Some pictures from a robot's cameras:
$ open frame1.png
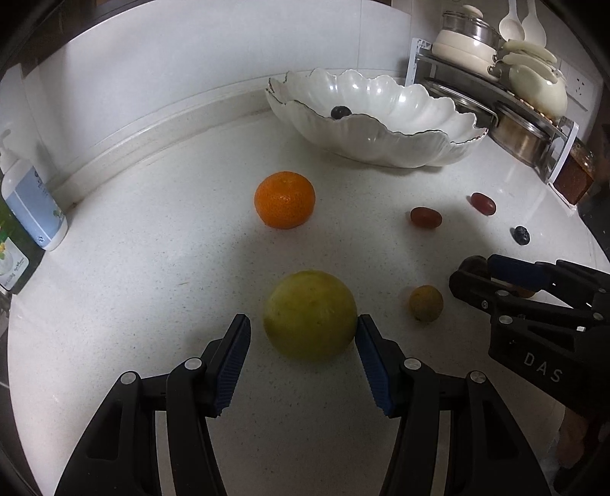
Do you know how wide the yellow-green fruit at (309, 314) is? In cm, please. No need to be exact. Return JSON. {"result_cm": 4}
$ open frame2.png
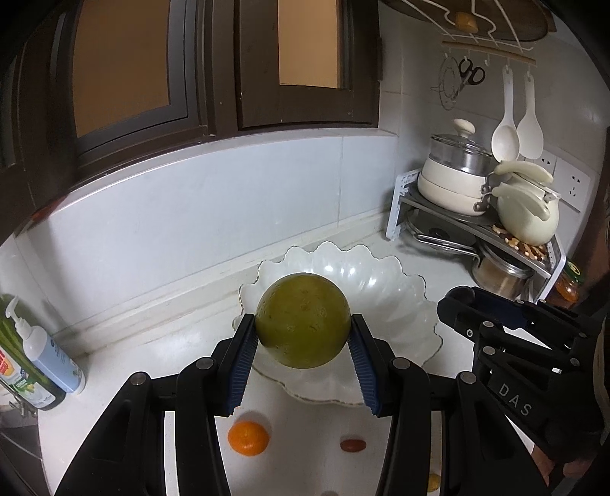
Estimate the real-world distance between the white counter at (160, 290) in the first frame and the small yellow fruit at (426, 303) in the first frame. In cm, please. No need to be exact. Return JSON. {"result_cm": 18}
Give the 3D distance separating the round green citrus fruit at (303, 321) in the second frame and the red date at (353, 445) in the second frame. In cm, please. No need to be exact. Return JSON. {"result_cm": 22}
